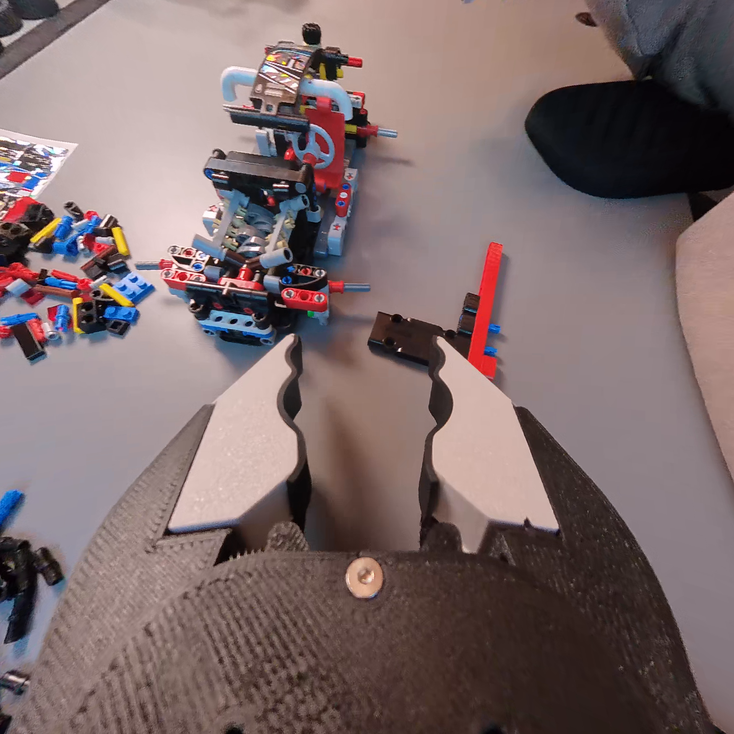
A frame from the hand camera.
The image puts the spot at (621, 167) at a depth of 23 cm.
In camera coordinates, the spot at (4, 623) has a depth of 12 cm.
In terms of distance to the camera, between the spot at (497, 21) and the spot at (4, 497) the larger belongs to the spot at (497, 21).
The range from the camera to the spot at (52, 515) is 14 cm.
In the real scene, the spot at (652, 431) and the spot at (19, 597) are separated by 30 cm, point to point.
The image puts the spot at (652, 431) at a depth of 17 cm.
